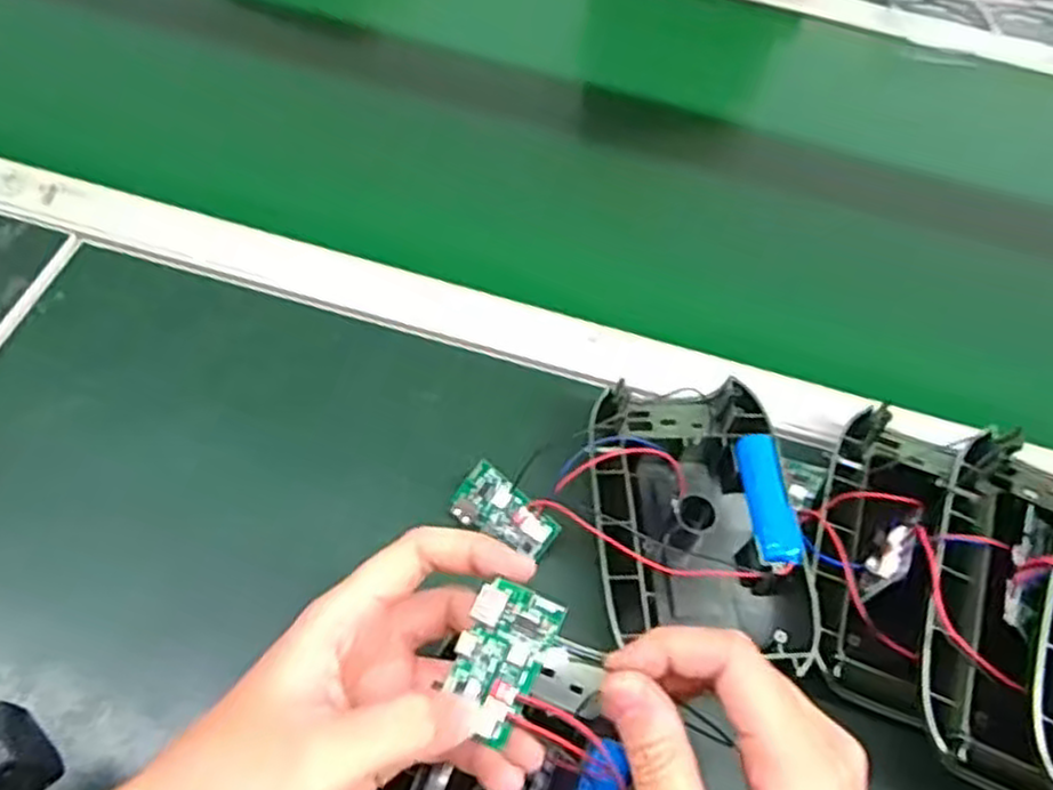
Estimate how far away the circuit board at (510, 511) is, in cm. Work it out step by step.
Opposite edges: (462, 481), (546, 551)
Actual size ≈ 5.6 cm
Apparent size = sqrt((546 - 462)^2 + (551 - 481)^2) = 109 px
Focal length ≈ 830 px
Distance = focal length * actual size / apparent size = 830 * 5.6 / 109 = 42.6 cm
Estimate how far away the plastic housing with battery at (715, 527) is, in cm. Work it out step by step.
Opposite edges: (607, 388), (803, 673)
Actual size ≈ 17.6 cm
Apparent size = sqrt((803 - 607)^2 + (673 - 388)^2) = 346 px
Distance = focal length * actual size / apparent size = 830 * 17.6 / 346 = 42.2 cm
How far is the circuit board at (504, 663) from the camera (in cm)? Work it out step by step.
Opposite edges: (554, 601), (481, 742)
Actual size ≈ 5.8 cm
Apparent size = sqrt((554 - 481)^2 + (742 - 601)^2) = 159 px
Distance = focal length * actual size / apparent size = 830 * 5.8 / 159 = 30.3 cm
